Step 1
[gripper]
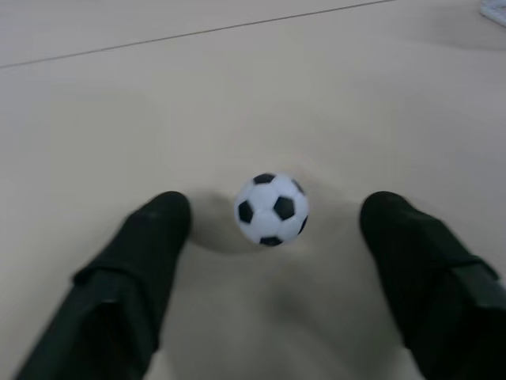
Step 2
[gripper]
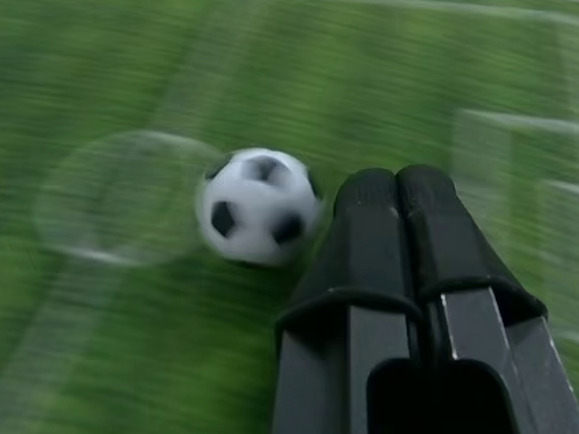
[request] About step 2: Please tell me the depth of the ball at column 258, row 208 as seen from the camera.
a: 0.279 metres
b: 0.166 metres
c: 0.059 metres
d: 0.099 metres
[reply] d
